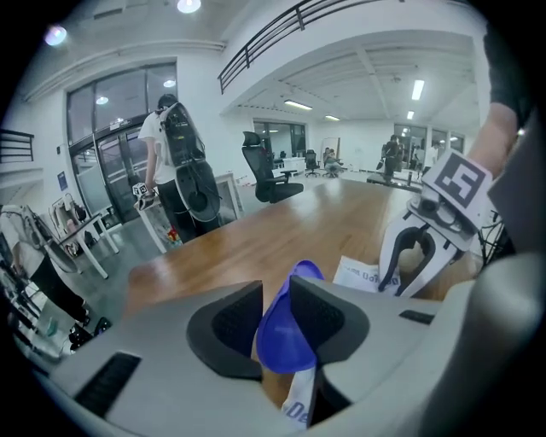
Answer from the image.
**Is the point at [272, 276] farther from the camera than the point at [165, 256], or is it the other way around?**
The point at [165, 256]

**How long would a straight line from the point at [336, 152] to the point at [371, 190] be?**
217.5 inches

**What is the depth value of the point at [275, 189]?**
57.6 inches

**I need the actual distance from the point at [221, 153] to the point at [205, 287], not the on-screen one.**
158.2 inches

**distance from camera to the point at [371, 190]?**
19.9 inches

**Checking: how far is the point at [221, 153] from my camera right now?**
132.3 inches

